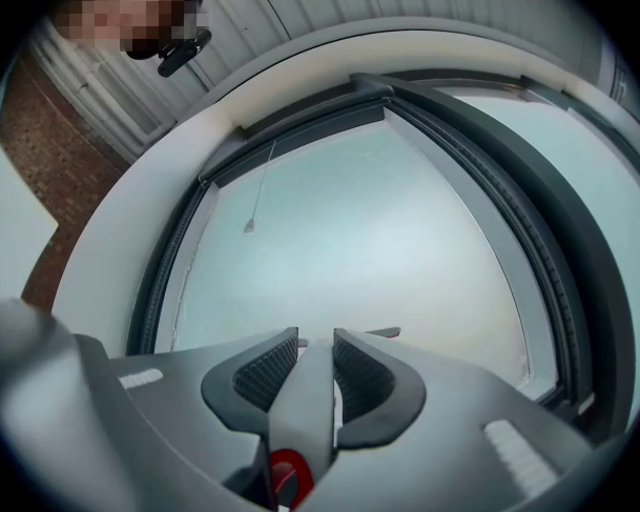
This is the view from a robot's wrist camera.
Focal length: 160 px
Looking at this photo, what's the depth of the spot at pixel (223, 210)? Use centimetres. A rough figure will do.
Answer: I'd say 54 cm.
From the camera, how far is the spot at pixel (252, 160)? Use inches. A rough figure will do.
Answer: Roughly 21 in from the viewpoint.
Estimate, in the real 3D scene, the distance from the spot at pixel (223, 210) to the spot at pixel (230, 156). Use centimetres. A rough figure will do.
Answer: About 23 cm apart.
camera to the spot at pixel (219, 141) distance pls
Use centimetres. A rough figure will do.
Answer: That's 79 cm.
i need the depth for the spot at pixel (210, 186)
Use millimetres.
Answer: Looks like 605 mm.
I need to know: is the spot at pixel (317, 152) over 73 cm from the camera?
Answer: no
